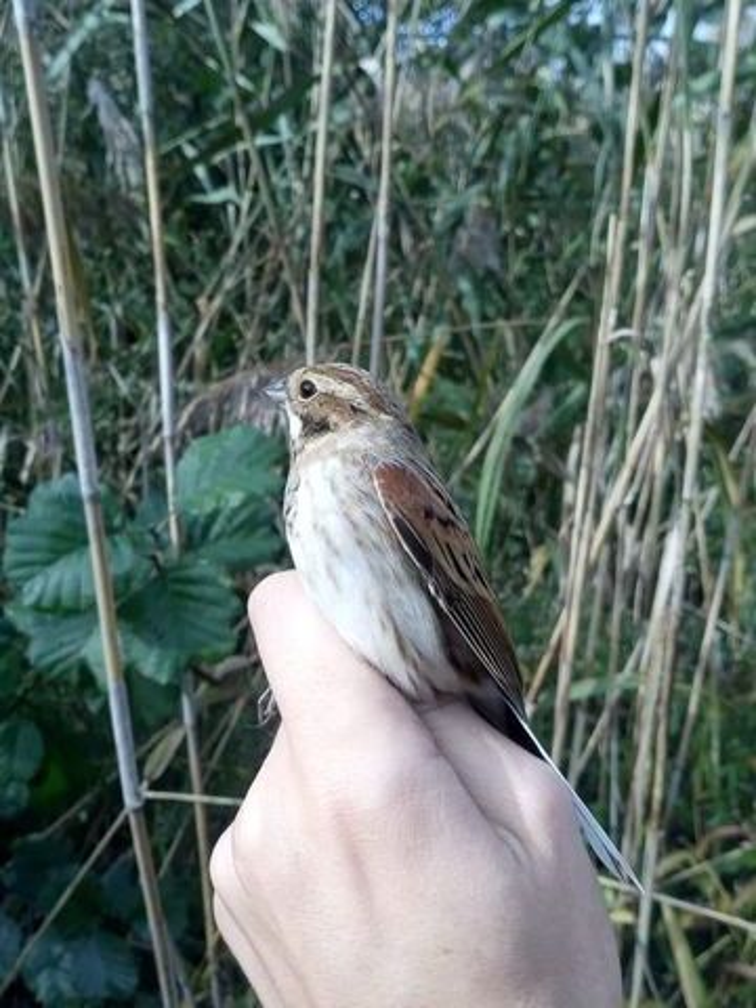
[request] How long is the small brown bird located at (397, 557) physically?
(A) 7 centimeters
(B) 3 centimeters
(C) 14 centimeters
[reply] C
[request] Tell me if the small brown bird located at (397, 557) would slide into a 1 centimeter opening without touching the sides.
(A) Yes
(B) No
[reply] B
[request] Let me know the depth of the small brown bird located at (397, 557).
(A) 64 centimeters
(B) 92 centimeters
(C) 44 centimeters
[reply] C
